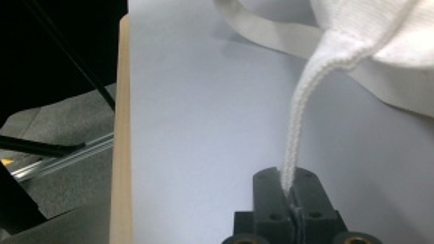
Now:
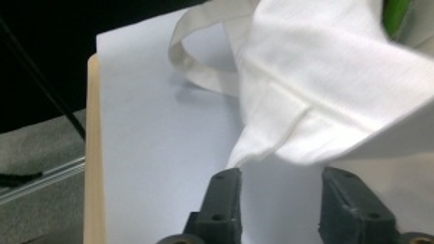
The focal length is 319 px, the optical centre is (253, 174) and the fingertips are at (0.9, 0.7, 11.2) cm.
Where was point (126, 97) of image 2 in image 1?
[158, 57]
